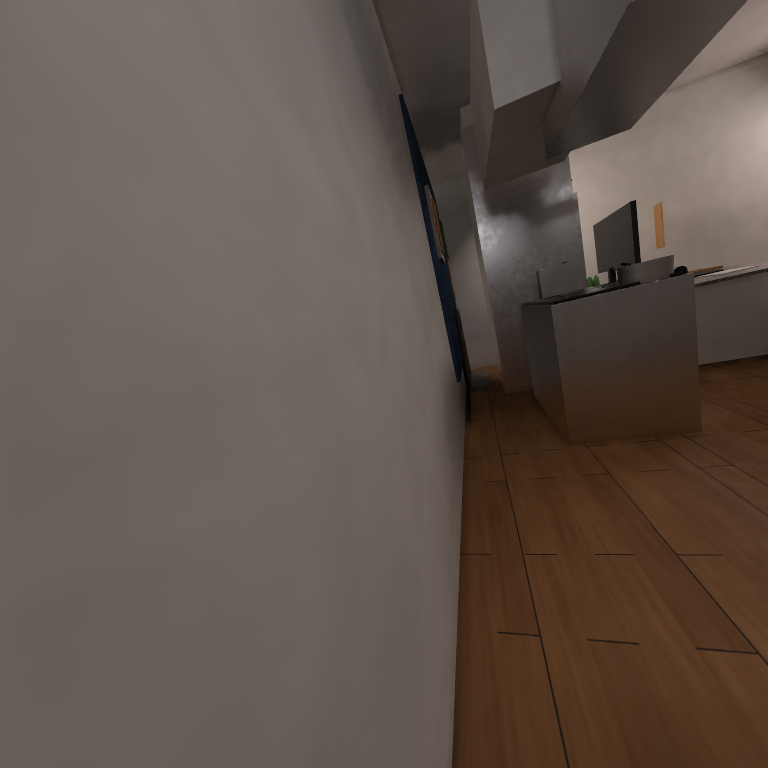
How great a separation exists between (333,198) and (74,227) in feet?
1.78

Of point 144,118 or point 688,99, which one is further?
point 688,99

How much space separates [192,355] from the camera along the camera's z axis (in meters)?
0.26

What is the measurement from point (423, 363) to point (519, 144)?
1947 millimetres

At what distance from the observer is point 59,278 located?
0.18 meters

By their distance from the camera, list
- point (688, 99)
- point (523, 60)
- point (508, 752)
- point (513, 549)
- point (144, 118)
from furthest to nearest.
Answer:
1. point (688, 99)
2. point (523, 60)
3. point (513, 549)
4. point (508, 752)
5. point (144, 118)

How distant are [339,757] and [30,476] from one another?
0.45 meters

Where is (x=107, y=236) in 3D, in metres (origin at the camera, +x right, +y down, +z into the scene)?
(-0.197, -0.105, 0.213)

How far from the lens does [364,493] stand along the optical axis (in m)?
0.53

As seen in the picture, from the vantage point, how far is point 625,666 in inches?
32.27

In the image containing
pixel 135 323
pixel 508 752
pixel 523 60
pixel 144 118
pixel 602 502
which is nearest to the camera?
pixel 135 323

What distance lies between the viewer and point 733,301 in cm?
251.5

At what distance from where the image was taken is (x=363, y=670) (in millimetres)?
427

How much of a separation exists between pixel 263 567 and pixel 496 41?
247.4cm

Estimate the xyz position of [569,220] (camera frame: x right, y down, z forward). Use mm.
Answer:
(1766, -1557, 2842)

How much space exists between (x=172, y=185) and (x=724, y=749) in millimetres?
1394

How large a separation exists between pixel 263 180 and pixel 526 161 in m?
2.83

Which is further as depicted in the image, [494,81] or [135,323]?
[494,81]

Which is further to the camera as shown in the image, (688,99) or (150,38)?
(688,99)

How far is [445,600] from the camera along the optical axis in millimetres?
942

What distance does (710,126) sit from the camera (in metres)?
3.66

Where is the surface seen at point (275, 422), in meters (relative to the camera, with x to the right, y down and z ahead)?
(-0.125, 0.044, 0.344)

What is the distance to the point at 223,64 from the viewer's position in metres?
0.37
